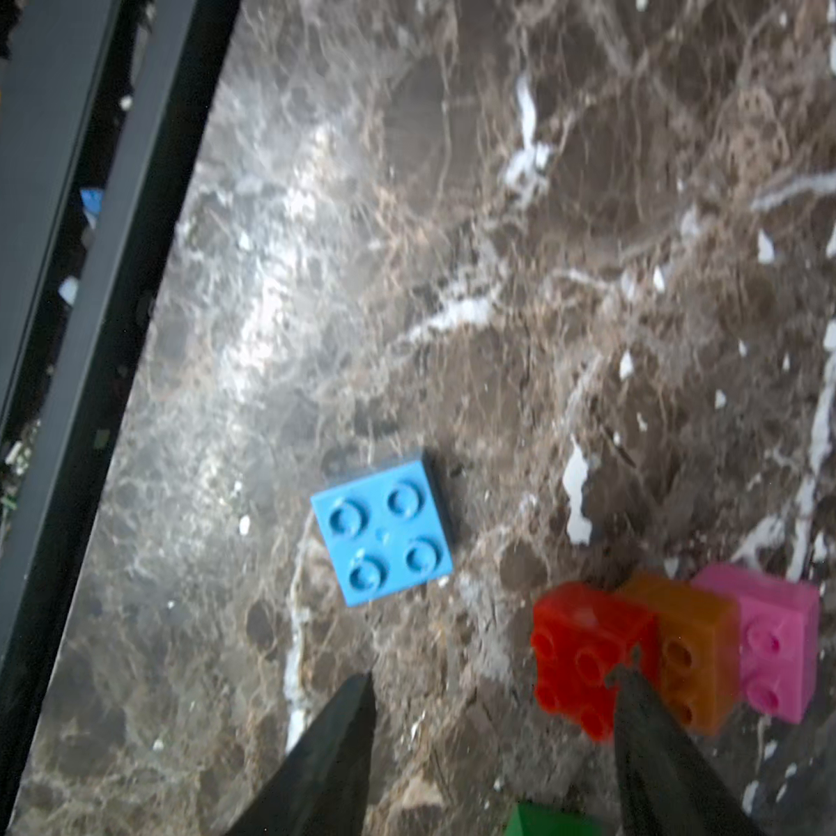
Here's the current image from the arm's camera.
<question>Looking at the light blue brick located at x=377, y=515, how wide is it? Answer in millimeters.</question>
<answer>Measured across, the light blue brick located at x=377, y=515 comes to 33 mm.</answer>
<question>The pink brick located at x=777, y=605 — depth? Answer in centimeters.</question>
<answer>The estimated depth of the pink brick located at x=777, y=605 from the camera is 13 cm.</answer>
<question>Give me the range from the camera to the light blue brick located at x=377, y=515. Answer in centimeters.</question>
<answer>The light blue brick located at x=377, y=515 lies at roughly 13 cm from the camera.</answer>
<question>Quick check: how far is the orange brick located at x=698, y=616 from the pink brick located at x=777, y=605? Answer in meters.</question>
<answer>The straight-line distance between the orange brick located at x=698, y=616 and the pink brick located at x=777, y=605 is 0.02 m.</answer>
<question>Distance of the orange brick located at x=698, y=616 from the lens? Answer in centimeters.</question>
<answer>Looking through the camera, the orange brick located at x=698, y=616 is about 13 cm away.</answer>
